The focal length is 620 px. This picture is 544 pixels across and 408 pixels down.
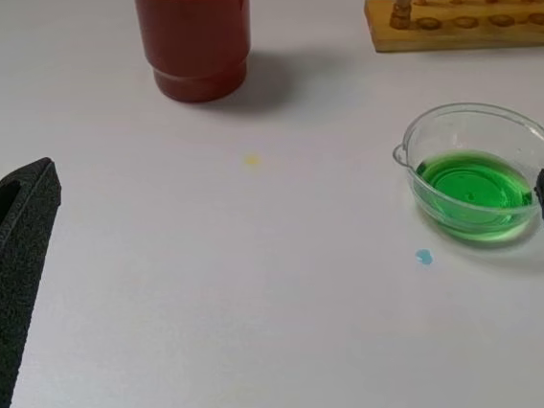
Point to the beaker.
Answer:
[476, 146]

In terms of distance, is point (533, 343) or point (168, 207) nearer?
point (533, 343)

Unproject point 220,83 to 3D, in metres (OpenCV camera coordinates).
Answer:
(-0.037, -0.087, 0.444)

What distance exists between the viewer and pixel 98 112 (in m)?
0.441

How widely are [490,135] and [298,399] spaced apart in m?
0.204

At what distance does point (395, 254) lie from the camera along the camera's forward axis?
0.356m

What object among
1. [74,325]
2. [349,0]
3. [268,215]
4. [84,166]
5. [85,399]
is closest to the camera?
[85,399]

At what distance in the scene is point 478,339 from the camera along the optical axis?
12.60 inches

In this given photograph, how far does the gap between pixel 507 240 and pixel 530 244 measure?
13 mm

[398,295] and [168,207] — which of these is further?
[168,207]

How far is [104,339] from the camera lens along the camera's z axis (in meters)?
0.320

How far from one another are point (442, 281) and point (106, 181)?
0.703 feet

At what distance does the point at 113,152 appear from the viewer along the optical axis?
0.413 metres

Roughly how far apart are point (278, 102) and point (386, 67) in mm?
93

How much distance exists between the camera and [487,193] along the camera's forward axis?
0.385 meters

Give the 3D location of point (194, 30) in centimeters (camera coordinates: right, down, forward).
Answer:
(-5.1, -11.4, 40.1)

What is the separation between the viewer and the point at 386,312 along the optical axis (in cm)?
33.1

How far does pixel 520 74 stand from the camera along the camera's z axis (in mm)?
468
